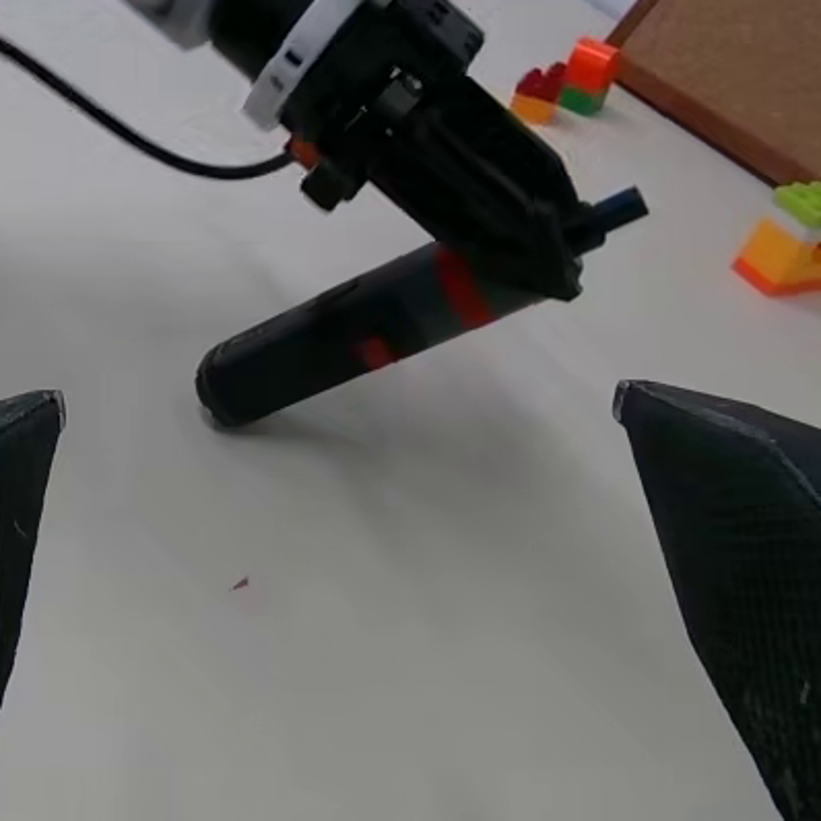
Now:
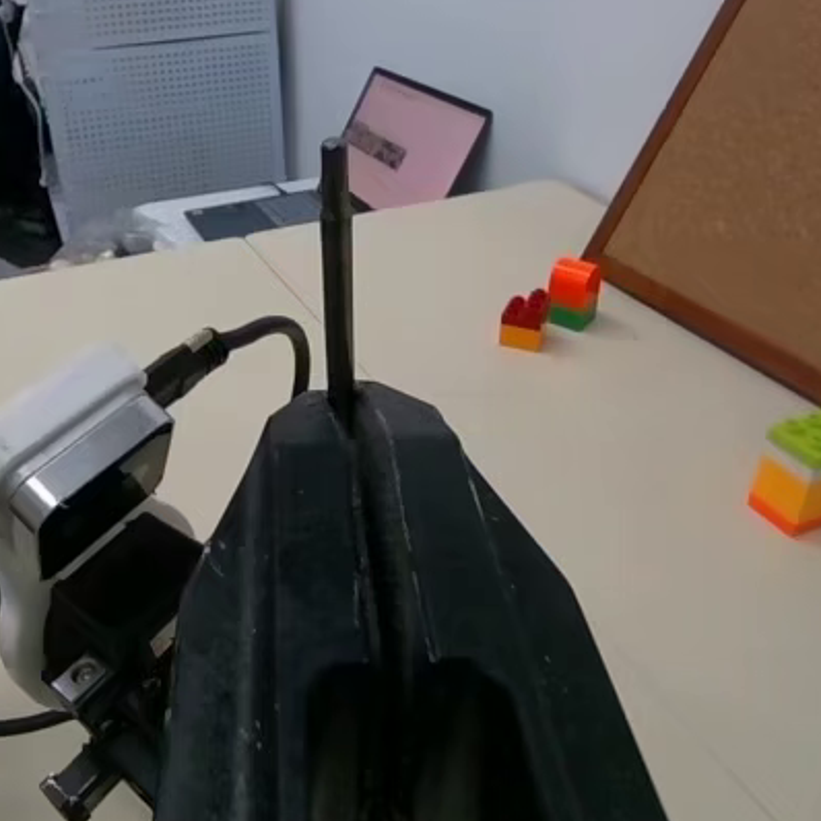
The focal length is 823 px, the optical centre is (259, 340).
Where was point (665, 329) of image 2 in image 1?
[668, 127]
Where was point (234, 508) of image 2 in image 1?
on the gripper
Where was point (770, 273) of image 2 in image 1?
[785, 79]
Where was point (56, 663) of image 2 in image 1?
moved
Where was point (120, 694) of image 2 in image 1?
moved
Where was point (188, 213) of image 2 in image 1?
out of view
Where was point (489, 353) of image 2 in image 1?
hidden
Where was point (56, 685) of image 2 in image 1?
moved
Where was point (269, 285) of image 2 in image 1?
hidden
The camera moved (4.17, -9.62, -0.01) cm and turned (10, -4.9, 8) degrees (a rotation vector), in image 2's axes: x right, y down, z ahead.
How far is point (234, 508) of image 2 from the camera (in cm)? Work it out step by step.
In image 1: it moves with the camera, so can't triangulate
Depth ≈ 7.8 cm
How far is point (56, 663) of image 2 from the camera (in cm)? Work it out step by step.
In image 1: it moved, so can't triangulate
Depth ≈ 23.0 cm
